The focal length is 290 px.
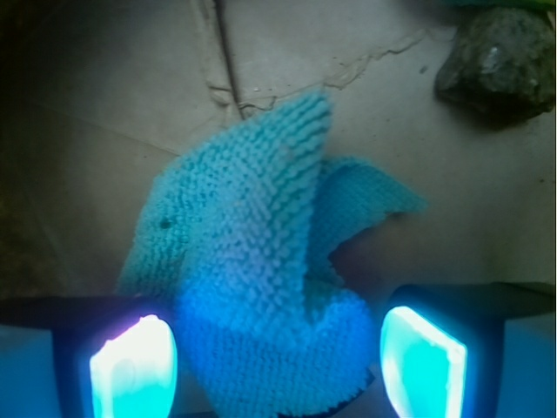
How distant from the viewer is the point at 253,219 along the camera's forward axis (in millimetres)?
57

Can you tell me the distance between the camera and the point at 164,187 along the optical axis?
0.08m

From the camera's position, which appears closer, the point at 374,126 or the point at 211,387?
the point at 211,387

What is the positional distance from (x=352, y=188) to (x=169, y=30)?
8.1 centimetres

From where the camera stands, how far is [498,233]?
90mm

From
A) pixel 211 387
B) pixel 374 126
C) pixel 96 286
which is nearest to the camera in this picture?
pixel 211 387

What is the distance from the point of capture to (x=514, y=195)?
88 mm

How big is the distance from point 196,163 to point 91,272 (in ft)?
0.25

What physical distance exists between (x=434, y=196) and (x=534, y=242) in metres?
0.04

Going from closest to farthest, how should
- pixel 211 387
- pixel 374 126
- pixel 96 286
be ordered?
pixel 211 387, pixel 374 126, pixel 96 286

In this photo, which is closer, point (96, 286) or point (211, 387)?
point (211, 387)

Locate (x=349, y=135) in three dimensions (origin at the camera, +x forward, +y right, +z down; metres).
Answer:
(0.094, 0.028, -0.025)

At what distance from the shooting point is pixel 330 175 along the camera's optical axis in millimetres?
75

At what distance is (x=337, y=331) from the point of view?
0.204ft

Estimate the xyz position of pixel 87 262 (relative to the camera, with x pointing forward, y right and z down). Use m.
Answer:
(0.113, -0.072, 0.020)

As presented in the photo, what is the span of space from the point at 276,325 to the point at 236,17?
0.10m

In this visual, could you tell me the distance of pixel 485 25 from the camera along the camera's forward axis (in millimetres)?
66

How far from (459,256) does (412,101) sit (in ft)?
0.17

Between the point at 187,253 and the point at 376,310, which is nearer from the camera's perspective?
the point at 187,253

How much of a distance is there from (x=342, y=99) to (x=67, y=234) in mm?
116

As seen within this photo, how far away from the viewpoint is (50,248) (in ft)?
0.37

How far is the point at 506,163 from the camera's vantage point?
0.285 ft

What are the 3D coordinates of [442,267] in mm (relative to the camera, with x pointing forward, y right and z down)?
(94, 60, 19)
